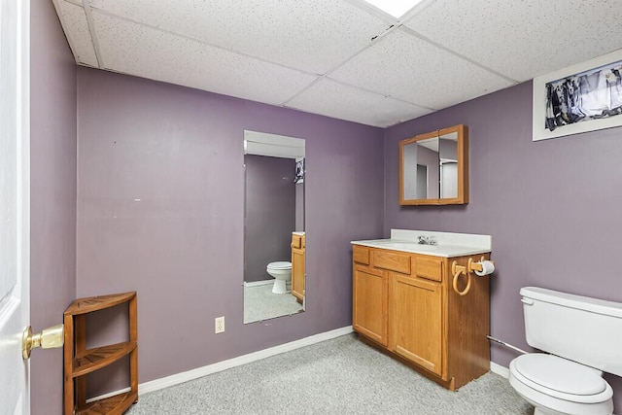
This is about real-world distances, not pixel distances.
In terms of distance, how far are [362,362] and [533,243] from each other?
61.1 inches

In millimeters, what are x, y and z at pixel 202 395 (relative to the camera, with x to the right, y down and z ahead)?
(-726, 1256, 2018)

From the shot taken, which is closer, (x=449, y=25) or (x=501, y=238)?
(x=449, y=25)

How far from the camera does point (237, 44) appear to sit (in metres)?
1.65

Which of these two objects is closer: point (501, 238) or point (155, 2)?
point (155, 2)

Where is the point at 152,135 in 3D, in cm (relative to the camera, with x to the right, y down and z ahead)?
(-110, -50, 208)

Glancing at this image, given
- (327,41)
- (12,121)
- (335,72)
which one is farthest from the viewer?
(335,72)

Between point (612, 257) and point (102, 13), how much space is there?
118 inches

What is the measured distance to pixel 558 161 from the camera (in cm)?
198

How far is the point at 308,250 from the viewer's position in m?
2.80

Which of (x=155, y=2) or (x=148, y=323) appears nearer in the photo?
(x=155, y=2)

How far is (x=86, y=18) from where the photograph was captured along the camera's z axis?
4.72 feet

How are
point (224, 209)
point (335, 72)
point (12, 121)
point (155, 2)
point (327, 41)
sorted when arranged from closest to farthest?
point (12, 121)
point (155, 2)
point (327, 41)
point (335, 72)
point (224, 209)

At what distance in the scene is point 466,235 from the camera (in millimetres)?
2484

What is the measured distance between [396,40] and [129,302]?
88.4 inches

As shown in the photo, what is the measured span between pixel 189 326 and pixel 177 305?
0.59 feet

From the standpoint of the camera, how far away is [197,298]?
2.24m

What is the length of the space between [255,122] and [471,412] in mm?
2527

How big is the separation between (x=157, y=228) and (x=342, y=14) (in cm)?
175

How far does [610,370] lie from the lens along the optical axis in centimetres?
161

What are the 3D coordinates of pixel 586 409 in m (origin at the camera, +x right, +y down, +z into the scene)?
(1.30, 0.95, 1.42)

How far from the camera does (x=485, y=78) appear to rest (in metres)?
2.06

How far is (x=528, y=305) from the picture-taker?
1938 millimetres
